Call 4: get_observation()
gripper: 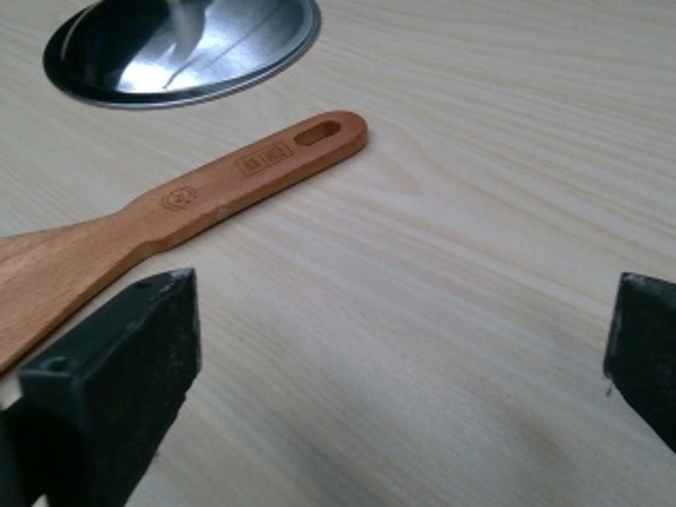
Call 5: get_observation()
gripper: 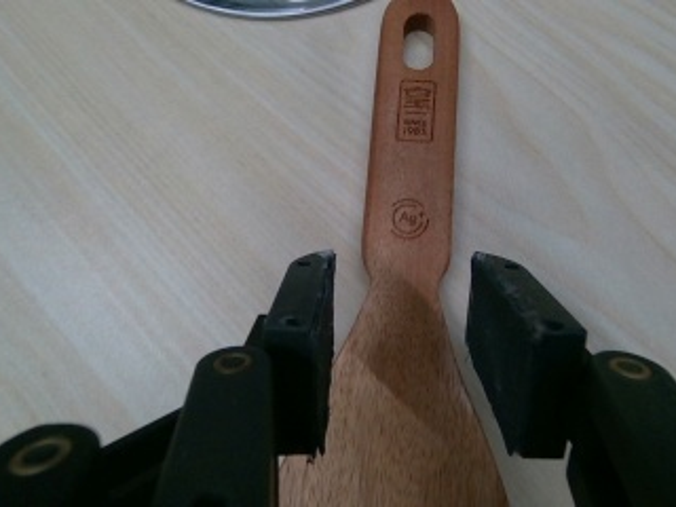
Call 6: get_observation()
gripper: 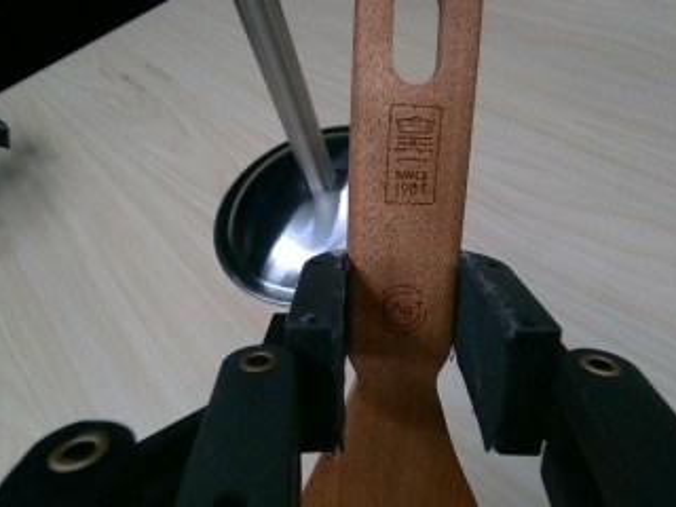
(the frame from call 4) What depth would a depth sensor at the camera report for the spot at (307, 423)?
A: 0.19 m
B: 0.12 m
B
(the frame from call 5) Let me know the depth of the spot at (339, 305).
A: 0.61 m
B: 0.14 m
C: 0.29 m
B
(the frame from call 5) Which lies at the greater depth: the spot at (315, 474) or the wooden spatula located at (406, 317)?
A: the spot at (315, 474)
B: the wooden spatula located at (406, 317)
B
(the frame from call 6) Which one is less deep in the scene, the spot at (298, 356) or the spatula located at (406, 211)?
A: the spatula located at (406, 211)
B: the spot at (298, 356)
B
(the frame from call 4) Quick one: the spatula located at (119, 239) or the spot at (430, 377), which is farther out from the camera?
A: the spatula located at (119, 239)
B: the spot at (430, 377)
A
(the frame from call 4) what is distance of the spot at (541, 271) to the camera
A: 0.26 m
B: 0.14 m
B
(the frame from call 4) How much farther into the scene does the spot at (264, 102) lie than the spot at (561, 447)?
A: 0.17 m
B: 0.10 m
B
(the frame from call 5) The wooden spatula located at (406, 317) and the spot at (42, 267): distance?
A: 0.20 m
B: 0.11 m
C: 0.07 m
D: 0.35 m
B
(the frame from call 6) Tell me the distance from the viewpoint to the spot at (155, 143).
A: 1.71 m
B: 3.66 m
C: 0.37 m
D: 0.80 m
C
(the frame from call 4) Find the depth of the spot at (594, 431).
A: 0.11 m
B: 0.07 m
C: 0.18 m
A
